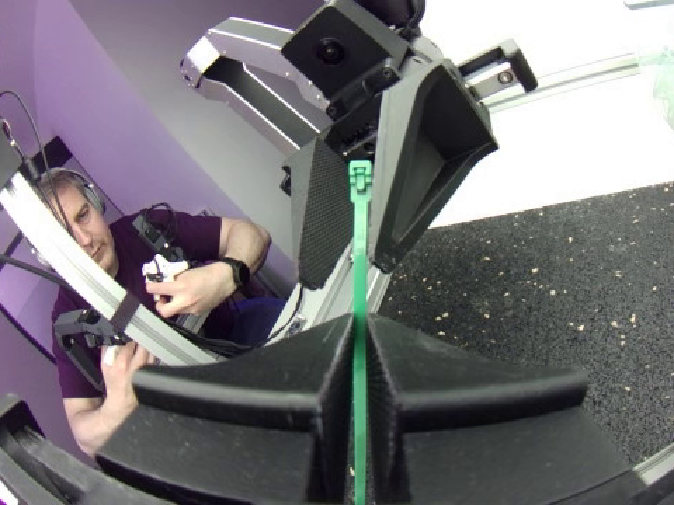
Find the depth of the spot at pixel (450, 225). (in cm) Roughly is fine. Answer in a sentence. I'd estimate 42 cm.
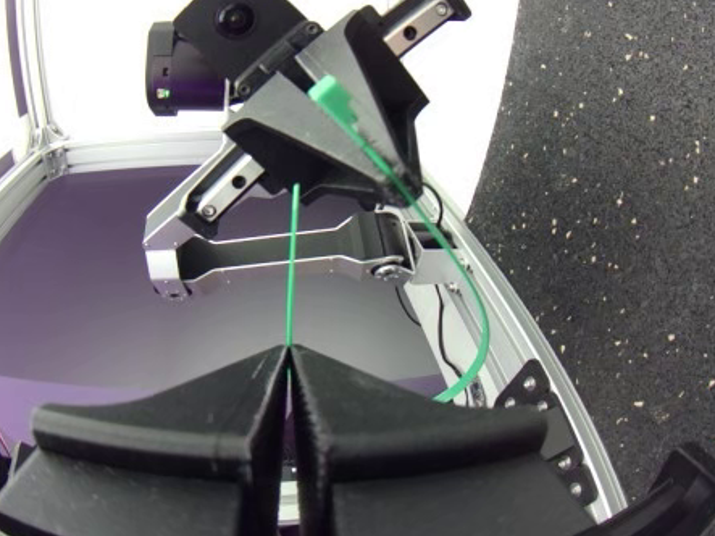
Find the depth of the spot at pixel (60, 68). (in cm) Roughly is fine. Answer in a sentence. I'd estimate 48 cm.
